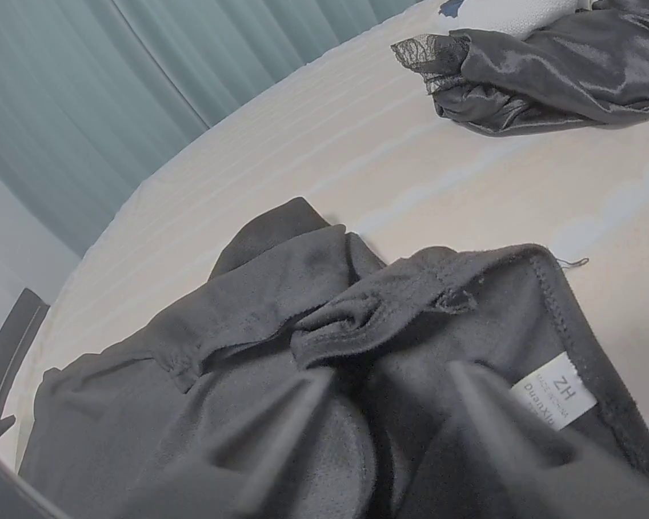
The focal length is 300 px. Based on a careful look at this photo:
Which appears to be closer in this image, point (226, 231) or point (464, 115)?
point (464, 115)

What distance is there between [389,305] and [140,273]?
1.259 feet

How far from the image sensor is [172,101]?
4.416 ft

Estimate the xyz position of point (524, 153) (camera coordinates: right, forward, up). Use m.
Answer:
(0.111, 0.134, 0.057)

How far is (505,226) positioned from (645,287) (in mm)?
65

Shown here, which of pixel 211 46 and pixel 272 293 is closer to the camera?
pixel 272 293

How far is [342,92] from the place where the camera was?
1.317 ft

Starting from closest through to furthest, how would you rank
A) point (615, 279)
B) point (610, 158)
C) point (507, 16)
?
point (615, 279)
point (610, 158)
point (507, 16)

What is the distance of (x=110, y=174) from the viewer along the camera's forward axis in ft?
5.394

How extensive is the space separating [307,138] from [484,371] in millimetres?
314

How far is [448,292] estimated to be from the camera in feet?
0.384

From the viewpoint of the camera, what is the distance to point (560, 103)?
11.7 cm

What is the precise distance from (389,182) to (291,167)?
14.6cm

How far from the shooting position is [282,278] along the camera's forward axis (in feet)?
0.472

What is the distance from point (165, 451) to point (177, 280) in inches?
6.28

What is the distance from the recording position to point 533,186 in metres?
0.120

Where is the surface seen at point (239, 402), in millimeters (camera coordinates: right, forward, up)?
(-51, 170, -84)

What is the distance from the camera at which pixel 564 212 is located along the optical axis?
0.336ft

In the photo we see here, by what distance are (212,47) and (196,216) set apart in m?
1.259

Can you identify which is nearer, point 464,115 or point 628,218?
point 628,218

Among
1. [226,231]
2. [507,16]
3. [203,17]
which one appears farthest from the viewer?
[203,17]

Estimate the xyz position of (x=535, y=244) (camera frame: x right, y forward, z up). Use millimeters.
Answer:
(95, 113, 4)

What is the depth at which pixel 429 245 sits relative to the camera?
0.462 ft
